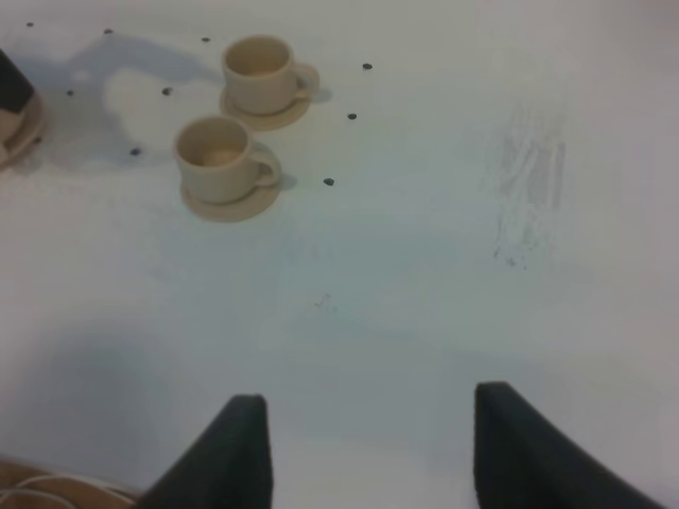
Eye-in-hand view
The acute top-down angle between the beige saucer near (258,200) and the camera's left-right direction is 4 degrees.
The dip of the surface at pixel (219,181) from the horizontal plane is 90 degrees.
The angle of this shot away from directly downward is 37 degrees.
